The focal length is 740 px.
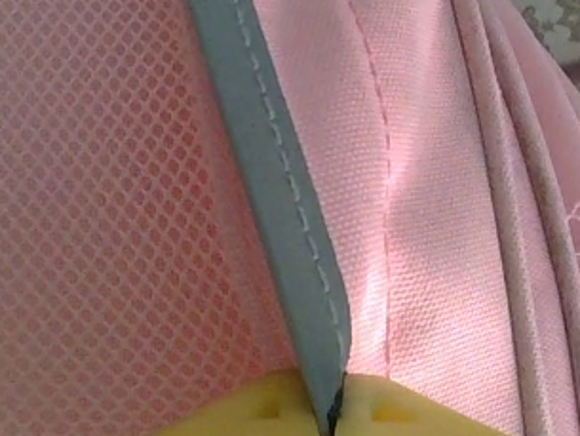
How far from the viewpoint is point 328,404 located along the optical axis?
0.082 m

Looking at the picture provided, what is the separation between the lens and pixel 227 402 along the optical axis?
85 mm

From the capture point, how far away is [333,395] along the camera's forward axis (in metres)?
0.085

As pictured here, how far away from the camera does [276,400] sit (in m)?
0.085

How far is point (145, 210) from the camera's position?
0.366 ft

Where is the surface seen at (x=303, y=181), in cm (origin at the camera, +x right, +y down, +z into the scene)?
(0.2, -0.5, 9.2)

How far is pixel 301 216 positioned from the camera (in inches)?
3.58

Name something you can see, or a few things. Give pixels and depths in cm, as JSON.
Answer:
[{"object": "grey strip", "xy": [238, 82], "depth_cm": 9.5}]

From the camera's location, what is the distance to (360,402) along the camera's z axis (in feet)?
0.274

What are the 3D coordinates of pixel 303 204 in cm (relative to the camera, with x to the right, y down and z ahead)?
(0.2, -0.2, 9.1)

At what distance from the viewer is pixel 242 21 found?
0.318ft
